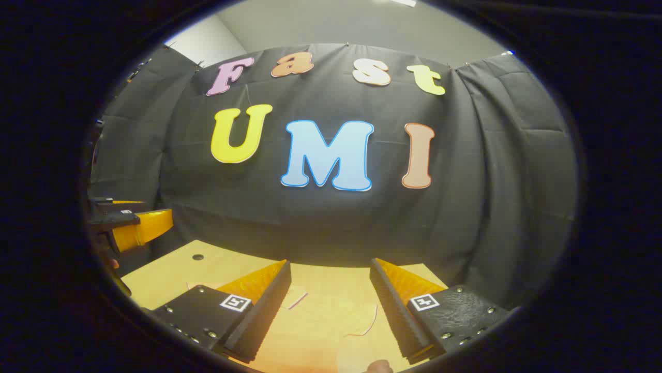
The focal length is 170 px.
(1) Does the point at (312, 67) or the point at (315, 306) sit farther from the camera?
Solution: Probably the point at (312, 67).
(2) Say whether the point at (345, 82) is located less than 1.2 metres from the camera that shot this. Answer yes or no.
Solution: yes
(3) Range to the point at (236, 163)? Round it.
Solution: That's 0.67 metres.
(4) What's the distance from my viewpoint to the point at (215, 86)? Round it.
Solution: Maybe 0.66 metres.
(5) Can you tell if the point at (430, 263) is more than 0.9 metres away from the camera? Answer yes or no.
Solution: no
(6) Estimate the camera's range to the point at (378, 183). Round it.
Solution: Somewhere near 0.64 metres.
